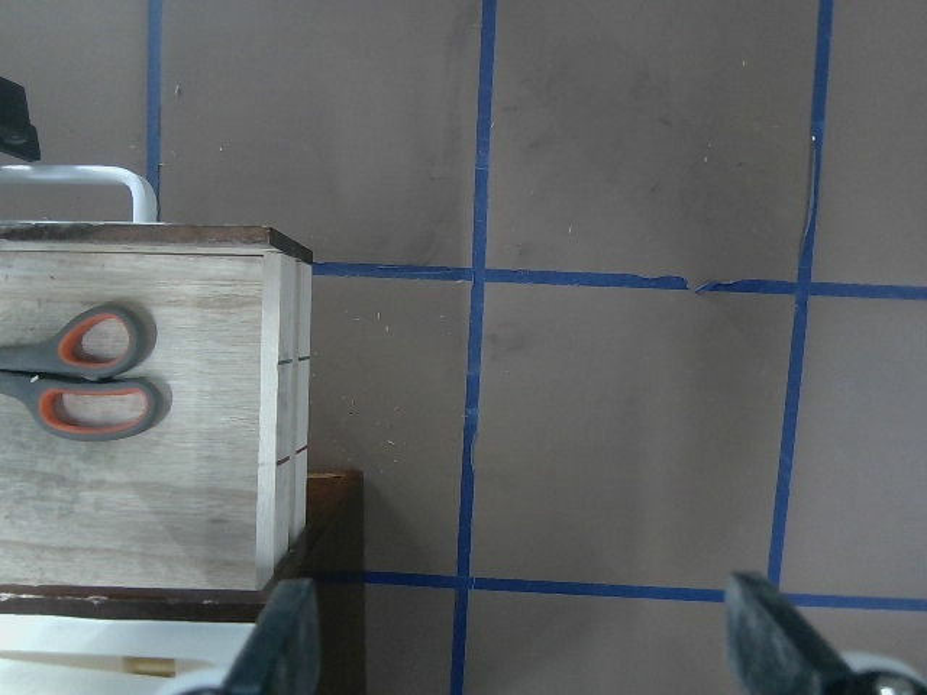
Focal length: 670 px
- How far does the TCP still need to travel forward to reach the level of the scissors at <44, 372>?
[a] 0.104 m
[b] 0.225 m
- b
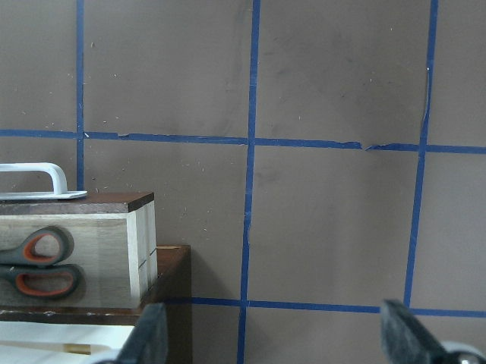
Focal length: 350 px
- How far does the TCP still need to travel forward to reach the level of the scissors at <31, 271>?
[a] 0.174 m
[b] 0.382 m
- a
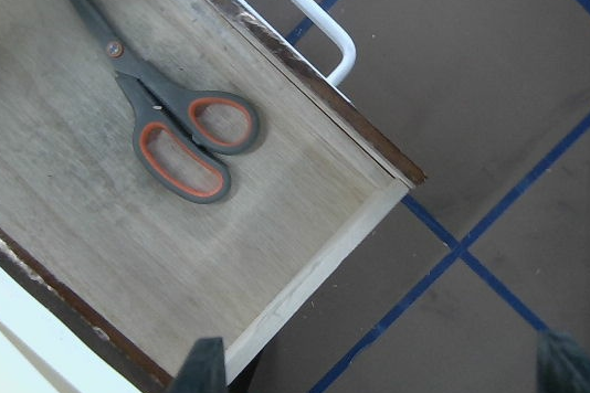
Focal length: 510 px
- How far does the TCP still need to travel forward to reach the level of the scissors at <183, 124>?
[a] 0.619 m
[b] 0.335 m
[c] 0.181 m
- c
